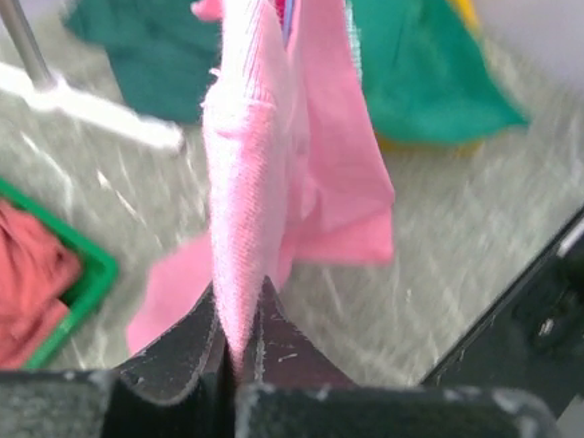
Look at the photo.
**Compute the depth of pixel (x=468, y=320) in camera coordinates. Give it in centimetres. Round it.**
60 cm.

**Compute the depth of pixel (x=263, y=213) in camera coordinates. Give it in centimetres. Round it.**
10 cm.

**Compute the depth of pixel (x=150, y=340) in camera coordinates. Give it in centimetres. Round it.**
54 cm.

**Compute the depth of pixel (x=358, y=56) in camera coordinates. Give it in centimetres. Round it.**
71 cm.

